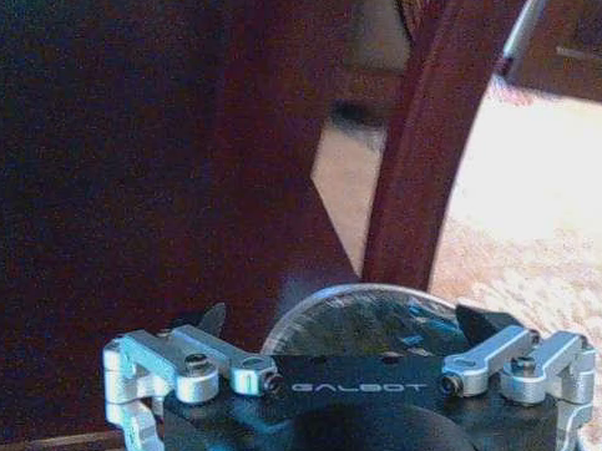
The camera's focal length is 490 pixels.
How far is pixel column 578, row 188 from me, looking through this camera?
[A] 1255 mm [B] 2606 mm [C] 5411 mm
[A]

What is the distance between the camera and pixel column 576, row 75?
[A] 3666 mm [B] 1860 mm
[B]

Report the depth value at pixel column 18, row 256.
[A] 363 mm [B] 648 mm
[B]

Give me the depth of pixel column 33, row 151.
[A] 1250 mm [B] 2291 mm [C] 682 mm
[C]

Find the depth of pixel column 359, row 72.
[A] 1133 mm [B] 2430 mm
[A]

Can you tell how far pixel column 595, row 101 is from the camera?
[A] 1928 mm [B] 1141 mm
[A]

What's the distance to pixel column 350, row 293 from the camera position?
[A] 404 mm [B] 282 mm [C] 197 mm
[A]

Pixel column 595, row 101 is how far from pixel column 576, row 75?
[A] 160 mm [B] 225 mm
[A]

